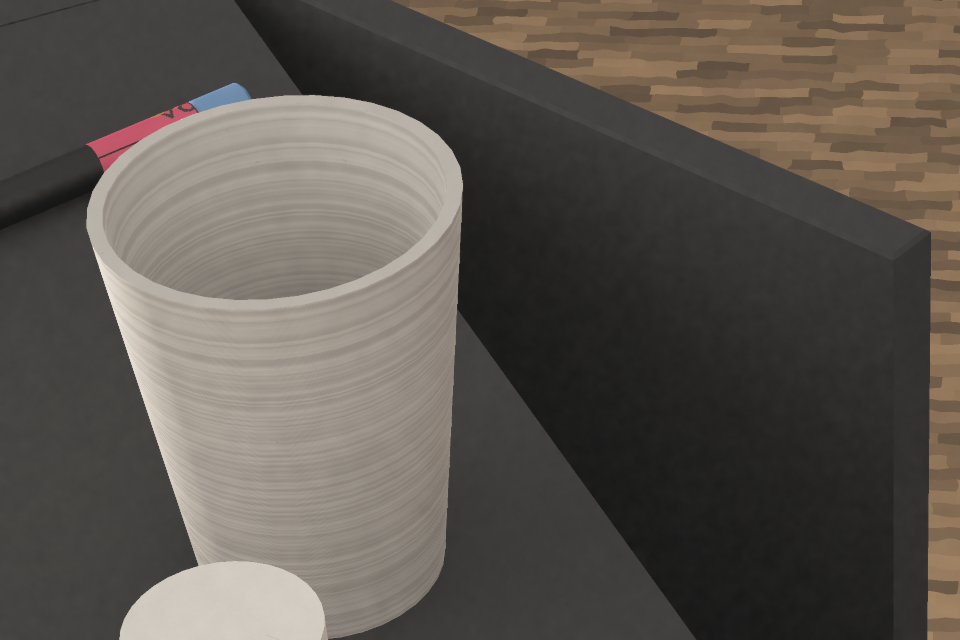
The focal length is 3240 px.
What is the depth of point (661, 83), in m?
3.27
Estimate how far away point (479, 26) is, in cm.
338.0
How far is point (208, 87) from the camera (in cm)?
81.0
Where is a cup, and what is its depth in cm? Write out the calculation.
Location: (305, 380)
Endpoints: (129, 357), (453, 373)
Span in pixels = √((453 − 129)² + (373 − 357)²) = 324 px
Real span ≈ 6.2 cm
Depth = focal length × real span / span in pixels = 3240 × 6.2 / 324 = 62.0 cm
